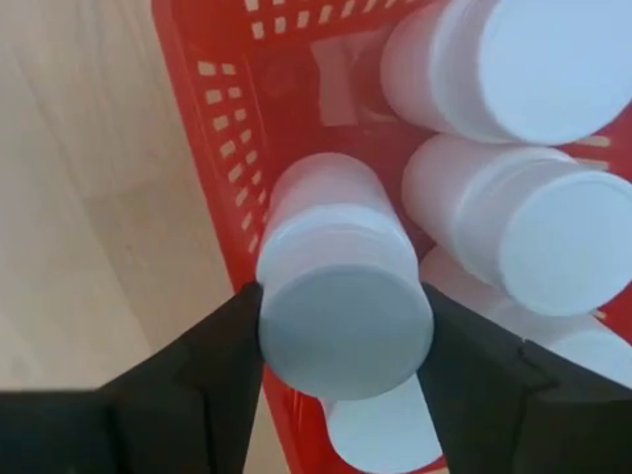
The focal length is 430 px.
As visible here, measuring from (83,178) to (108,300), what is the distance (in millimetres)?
52

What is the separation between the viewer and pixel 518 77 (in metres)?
0.091

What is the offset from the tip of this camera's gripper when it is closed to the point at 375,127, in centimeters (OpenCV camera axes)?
(1.6, -5.7, 3.9)

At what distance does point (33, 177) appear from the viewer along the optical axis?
152mm

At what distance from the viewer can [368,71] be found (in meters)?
0.143

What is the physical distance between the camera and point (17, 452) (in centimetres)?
3.4

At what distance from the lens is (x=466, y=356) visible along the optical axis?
73 millimetres

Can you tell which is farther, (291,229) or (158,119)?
(158,119)

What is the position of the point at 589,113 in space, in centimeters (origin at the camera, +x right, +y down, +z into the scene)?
(5.8, -2.6, 9.4)

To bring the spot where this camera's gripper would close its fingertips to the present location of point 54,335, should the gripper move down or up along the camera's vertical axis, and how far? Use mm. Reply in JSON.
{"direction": "down", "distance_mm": 23}

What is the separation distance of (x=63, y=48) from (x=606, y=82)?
0.157 metres

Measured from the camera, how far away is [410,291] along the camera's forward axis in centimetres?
8.0

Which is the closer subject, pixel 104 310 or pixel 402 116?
pixel 402 116

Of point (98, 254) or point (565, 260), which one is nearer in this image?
point (565, 260)

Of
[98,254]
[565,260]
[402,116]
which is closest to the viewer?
[565,260]

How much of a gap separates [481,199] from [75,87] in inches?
5.38

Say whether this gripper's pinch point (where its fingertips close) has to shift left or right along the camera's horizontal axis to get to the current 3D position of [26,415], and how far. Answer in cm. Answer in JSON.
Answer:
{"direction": "left", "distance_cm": 2.8}

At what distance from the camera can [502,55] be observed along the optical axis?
89 mm

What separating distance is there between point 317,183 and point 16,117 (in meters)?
0.115

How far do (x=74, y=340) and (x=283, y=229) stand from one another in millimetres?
134

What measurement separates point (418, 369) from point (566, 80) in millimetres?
68

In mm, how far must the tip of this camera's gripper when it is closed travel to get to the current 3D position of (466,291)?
48

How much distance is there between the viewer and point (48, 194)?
0.155m

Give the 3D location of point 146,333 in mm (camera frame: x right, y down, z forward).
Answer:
(-73, 41, 178)

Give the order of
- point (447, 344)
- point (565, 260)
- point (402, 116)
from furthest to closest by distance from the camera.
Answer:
point (402, 116), point (565, 260), point (447, 344)

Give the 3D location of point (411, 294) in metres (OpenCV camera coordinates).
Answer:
(0.018, 0.011, 0.080)

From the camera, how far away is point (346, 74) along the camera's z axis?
0.143m
